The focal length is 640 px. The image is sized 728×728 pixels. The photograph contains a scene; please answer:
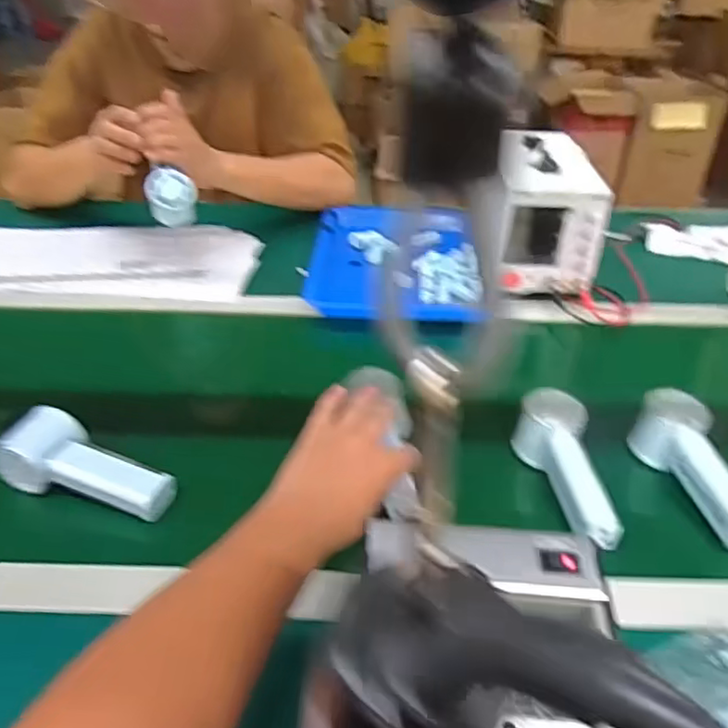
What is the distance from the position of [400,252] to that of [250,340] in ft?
0.875

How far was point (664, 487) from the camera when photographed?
622mm

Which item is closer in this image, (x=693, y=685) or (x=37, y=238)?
(x=693, y=685)

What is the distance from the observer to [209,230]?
1024 millimetres

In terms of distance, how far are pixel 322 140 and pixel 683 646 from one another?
38.09 inches

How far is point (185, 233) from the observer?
992 millimetres

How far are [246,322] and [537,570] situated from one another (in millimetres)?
713

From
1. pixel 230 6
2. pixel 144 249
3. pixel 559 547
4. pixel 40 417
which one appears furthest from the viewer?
pixel 230 6

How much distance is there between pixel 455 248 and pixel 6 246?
2.278 feet

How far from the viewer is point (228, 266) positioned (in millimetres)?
958

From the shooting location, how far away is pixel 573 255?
84.7 centimetres

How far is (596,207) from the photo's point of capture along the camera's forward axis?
32.08 inches

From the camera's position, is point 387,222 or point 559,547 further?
point 387,222

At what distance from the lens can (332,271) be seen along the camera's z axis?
0.923 meters

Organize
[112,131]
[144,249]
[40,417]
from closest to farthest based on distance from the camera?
[40,417], [112,131], [144,249]

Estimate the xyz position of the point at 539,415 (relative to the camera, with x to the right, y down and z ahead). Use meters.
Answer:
(0.163, 0.048, 0.598)

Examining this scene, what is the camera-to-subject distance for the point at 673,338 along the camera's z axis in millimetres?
1012

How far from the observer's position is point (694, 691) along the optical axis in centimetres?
41.8

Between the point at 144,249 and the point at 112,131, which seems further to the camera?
the point at 144,249

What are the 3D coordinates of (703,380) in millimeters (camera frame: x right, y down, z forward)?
(531, 25, 1007)

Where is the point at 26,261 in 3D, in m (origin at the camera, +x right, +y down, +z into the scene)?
(-0.509, -0.154, 0.970)

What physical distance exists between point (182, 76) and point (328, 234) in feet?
1.438

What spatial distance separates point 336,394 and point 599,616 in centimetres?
28.3
